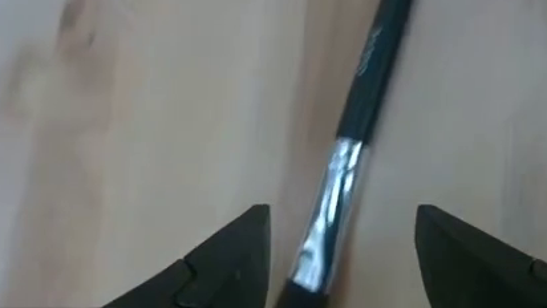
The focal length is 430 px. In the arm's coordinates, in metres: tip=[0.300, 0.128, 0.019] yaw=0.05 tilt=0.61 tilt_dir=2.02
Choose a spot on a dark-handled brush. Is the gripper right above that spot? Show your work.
Dark-handled brush: at (347, 148)
Spot straight below the gripper: (363, 229)
Error right in the image ~ -0.004 m
Error up in the image ~ 0.026 m
Image right, in the arm's axes = (cos(yaw), sin(yaw)) = (cos(0.05), sin(0.05)) = (0.999, 0.050)
Image up, in the arm's axes = (-sin(yaw), cos(yaw)) = (-0.050, 0.999)
Move = error right * image right + error up * image up = -0.004 * (0.999, 0.050) + 0.026 * (-0.050, 0.999) = (-0.005, 0.026) m
Target = tip + move = (0.300, 0.128) + (-0.005, 0.026) = (0.295, 0.154) m
Distance to move = sqrt((-0.005)**2 + 0.026**2) = 0.026 m
Lined up (within 0.02 m)? 0.026 >= 0.02, so no
